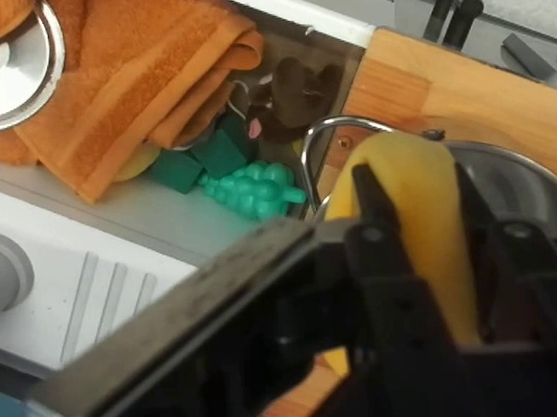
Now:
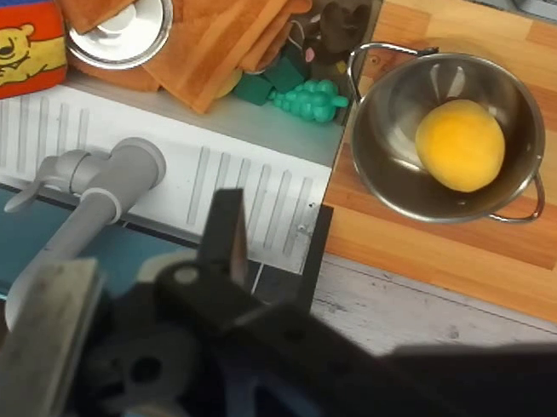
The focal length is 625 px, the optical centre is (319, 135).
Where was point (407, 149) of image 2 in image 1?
hidden
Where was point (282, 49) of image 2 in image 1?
[217, 118]
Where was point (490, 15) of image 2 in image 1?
[519, 88]
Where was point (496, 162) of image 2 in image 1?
hidden
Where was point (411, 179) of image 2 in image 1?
hidden
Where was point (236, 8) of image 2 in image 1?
[152, 55]
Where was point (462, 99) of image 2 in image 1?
hidden
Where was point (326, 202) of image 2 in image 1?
hidden
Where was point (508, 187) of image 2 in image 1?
hidden
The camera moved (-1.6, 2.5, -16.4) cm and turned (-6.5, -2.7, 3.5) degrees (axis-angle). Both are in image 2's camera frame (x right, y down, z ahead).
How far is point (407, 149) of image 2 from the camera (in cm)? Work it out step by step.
Match in image 1: hidden, so can't triangulate
Estimated depth ≈ 51.3 cm
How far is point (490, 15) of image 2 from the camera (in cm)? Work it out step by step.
Match in image 1: (519, 88)
Lens distortion: small
With the camera's turn undone = (519, 88) rotated by (6.5, 2.7, -3.5) degrees = (550, 1)
Shift in x = 550 - 490 = 60 px
Pixels from centre = 550 - 319 = 231 px
Depth = (focal length * move right - pixels from centre * move ahead) / shift = (625 * (-1.6) - 231 * (-16.4)) / 60 = (-1000 - (-3788.4)) / 60 = 2788.4 / 60 = 46.5 cm
